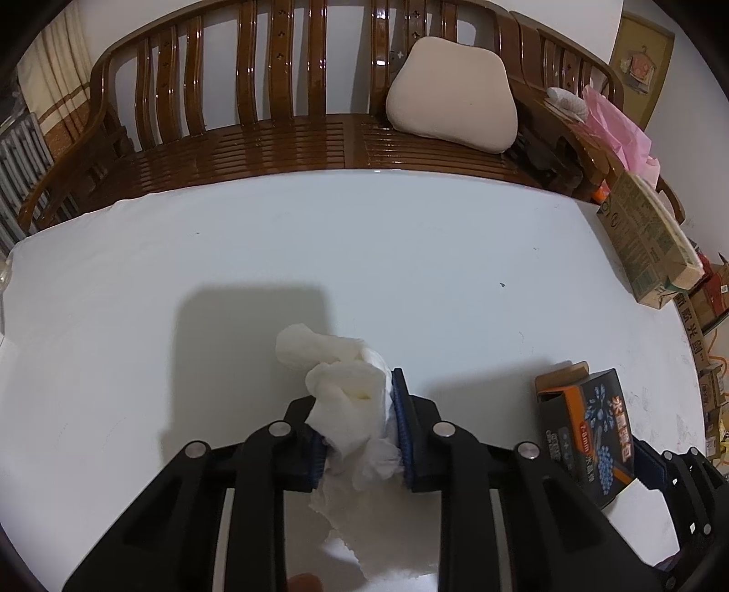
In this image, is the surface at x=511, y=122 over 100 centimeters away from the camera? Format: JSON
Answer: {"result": false}
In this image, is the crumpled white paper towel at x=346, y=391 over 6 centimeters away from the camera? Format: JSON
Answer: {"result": true}
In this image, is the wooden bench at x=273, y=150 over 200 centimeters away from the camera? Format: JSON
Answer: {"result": false}
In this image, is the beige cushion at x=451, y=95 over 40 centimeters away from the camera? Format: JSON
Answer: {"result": true}
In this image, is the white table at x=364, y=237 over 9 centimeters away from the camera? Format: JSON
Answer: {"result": true}
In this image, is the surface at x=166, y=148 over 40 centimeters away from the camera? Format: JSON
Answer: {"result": true}
